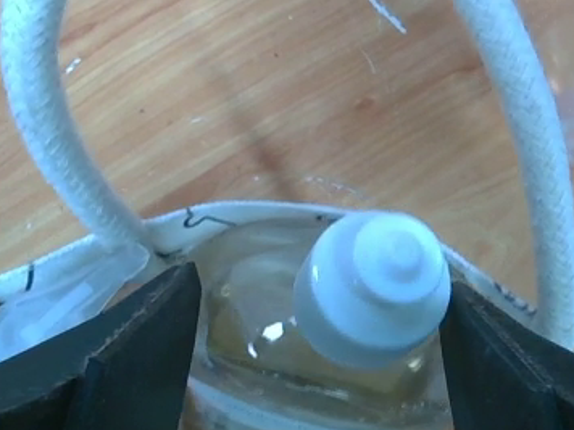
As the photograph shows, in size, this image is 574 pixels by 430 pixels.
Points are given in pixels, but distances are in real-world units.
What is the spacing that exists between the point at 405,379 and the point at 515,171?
0.622 feet

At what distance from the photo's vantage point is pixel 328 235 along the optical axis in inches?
4.90

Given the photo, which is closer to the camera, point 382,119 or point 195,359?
point 195,359

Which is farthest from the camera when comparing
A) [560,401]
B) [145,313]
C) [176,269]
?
[176,269]

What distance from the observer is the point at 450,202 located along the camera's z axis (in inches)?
11.90

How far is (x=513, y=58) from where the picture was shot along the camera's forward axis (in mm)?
112

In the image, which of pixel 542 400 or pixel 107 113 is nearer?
pixel 542 400

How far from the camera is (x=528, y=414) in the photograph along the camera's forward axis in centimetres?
8.5

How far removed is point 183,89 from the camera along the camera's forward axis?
309 millimetres

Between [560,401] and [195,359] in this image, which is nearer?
[560,401]

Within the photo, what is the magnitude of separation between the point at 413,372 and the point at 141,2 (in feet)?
0.796

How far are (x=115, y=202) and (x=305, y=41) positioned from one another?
0.193 meters

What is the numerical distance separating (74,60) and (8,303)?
0.193 meters

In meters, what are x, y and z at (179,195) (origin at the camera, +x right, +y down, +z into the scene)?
(-0.051, -0.009, 0.305)

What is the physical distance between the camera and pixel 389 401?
0.146m

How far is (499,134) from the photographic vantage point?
30.4 centimetres

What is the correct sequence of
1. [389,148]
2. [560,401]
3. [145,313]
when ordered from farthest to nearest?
[389,148], [145,313], [560,401]

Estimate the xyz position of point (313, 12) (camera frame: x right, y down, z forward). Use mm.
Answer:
(13, -101, 311)

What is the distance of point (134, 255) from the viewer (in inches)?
5.89

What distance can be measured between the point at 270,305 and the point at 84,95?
0.202m

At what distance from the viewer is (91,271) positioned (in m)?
0.149

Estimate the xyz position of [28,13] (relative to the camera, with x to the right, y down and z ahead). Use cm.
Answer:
(-4.4, -3.4, 10.8)

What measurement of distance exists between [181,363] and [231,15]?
0.217 metres
